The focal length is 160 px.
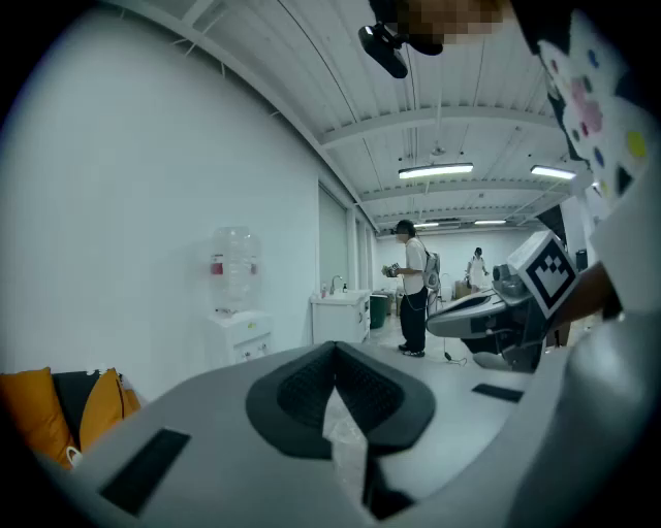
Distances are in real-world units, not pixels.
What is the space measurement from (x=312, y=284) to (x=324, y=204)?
4.885 ft

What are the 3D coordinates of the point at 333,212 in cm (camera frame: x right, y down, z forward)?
(3.9, -101.5, 286.8)

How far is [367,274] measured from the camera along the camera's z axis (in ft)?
13.236

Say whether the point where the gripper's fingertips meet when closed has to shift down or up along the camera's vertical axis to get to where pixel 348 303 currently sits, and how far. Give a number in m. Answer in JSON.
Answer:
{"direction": "down", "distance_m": 0.331}

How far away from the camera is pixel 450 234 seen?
4.529 m

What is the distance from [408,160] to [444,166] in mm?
633

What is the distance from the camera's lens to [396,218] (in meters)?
4.584

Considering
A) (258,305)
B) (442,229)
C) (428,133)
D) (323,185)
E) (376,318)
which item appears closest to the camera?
(258,305)

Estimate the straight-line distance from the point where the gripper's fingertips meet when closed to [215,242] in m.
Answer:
0.844

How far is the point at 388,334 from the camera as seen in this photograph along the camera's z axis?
2.577 m

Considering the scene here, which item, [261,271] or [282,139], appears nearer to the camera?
[261,271]

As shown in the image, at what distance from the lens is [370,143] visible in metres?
1.895

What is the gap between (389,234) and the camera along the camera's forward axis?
4.794 meters

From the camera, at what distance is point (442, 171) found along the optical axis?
6.031 ft

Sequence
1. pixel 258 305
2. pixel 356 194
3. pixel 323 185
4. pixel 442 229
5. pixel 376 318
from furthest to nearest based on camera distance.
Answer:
pixel 442 229
pixel 356 194
pixel 376 318
pixel 323 185
pixel 258 305

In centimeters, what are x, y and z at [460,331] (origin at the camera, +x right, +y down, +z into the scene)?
(14.8, 7.5, 14.1)

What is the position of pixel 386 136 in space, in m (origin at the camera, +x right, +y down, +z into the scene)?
(0.766, -1.788, 1.712)

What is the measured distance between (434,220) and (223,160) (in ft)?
17.742

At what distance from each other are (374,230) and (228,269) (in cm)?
482.5

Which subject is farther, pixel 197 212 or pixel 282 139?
pixel 282 139

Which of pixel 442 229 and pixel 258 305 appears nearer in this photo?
pixel 258 305

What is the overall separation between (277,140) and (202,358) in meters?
1.913

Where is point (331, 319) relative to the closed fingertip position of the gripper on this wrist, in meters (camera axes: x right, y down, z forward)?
(-0.008, 0.526, 1.536)

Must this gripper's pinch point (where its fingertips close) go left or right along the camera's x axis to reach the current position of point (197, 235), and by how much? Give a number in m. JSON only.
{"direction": "left", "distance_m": 0.761}

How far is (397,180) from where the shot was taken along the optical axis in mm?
2856

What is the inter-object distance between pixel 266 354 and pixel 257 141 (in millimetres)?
1631

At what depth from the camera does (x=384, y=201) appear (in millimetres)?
3704
